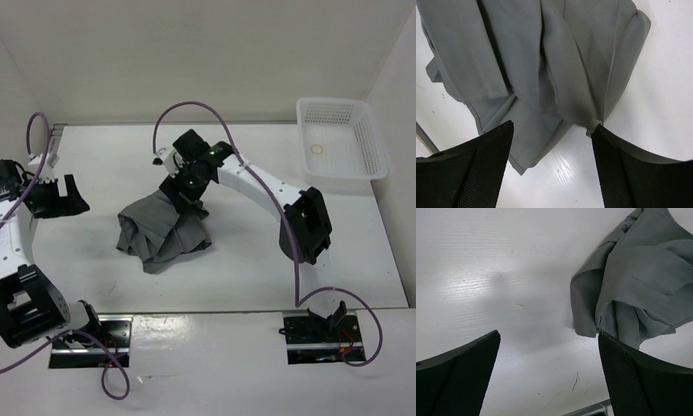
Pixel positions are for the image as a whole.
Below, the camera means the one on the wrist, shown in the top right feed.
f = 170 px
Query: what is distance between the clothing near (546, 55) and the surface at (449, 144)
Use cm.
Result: The distance is about 29 cm.
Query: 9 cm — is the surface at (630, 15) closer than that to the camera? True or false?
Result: false
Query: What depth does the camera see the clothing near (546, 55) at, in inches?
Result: Roughly 6 in from the viewpoint.
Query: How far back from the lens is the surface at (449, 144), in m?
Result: Somewhere near 0.32 m.
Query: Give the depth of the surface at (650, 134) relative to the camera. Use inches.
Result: That's 10 in.
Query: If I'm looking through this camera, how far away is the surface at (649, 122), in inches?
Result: Approximately 10 in.
